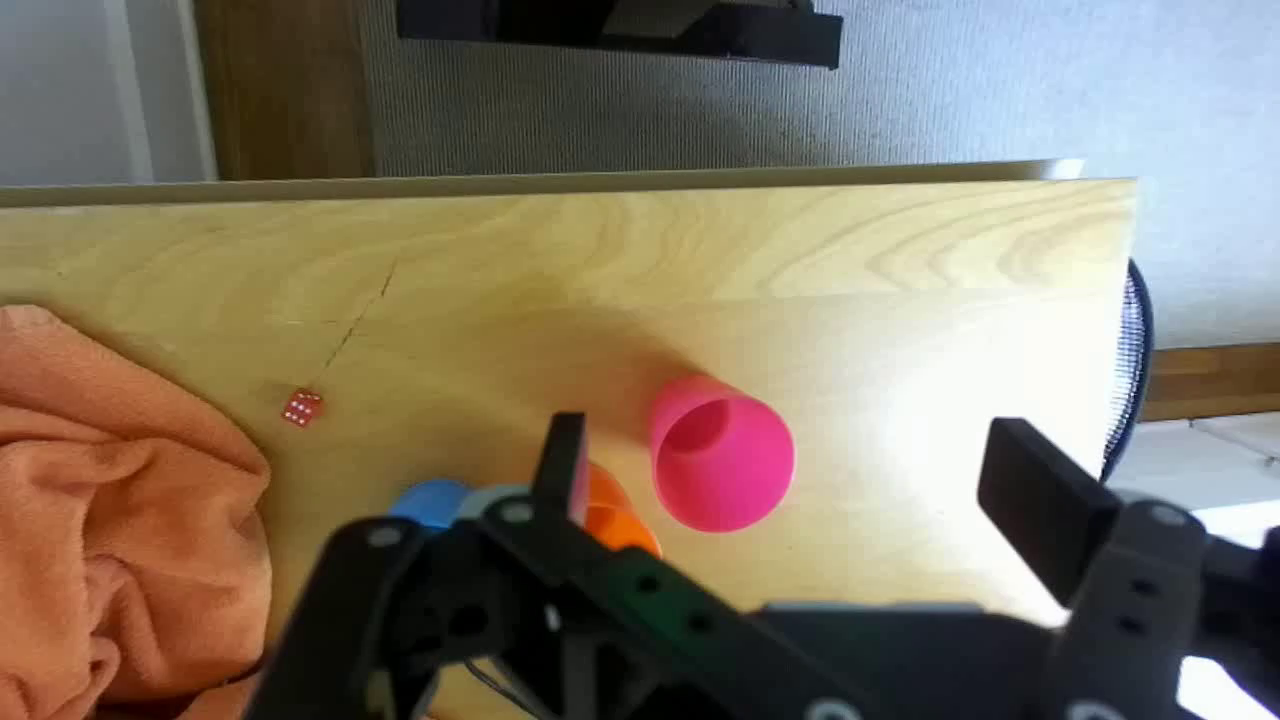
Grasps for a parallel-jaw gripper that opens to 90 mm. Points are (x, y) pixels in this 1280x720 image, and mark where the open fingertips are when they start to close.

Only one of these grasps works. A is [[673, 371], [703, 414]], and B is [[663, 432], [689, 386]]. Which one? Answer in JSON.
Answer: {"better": "A", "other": "finger_hits_object"}

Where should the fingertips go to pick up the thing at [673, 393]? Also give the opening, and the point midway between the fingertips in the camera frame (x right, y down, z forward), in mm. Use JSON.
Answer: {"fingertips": [[669, 353], [697, 436]], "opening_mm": 54, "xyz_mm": [23, 19, 429]}

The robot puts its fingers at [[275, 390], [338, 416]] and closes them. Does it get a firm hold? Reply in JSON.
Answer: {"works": true}

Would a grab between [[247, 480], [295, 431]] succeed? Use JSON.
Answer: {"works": false, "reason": "misses"}

